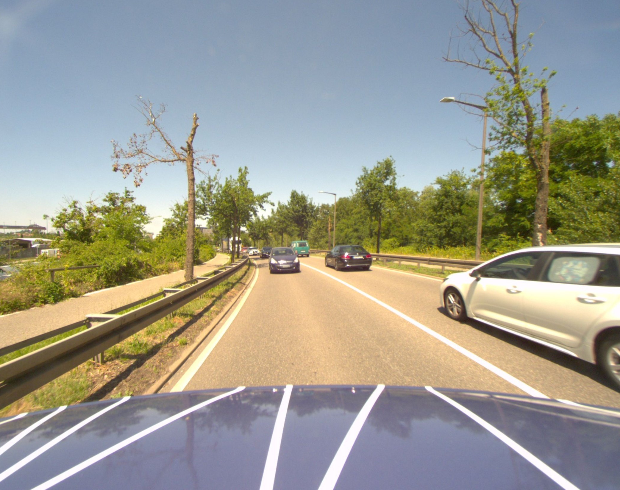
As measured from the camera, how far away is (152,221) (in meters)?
14.2

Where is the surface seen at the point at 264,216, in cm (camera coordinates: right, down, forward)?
(-1137, -688, 6590)

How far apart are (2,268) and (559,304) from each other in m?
11.9

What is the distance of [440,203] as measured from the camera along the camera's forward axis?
108 feet

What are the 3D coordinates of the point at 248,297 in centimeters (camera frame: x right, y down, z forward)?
(-208, 172, 878)

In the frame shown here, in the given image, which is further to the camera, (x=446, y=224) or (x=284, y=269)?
(x=446, y=224)

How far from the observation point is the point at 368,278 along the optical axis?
1282 centimetres

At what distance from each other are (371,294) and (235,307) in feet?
14.1

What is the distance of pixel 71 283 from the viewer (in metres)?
7.70

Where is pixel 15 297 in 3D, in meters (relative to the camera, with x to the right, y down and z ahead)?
(-6.49, 1.15, 5.45)

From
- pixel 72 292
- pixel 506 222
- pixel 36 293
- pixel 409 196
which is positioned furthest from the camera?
pixel 409 196

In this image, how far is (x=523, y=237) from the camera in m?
24.2

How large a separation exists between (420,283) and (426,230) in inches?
966

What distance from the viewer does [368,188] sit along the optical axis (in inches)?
749

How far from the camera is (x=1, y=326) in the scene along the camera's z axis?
4.73 meters

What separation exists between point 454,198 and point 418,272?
22.8 metres

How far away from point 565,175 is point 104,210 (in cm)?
3328

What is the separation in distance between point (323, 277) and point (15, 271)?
1168 cm

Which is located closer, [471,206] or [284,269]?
[284,269]

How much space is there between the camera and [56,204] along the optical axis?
45.0 feet

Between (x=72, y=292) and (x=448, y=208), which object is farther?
(x=448, y=208)

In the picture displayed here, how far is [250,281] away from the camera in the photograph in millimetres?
12329

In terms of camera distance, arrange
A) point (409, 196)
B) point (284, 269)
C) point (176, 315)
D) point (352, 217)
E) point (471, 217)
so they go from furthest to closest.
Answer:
point (352, 217) > point (409, 196) > point (471, 217) > point (284, 269) > point (176, 315)
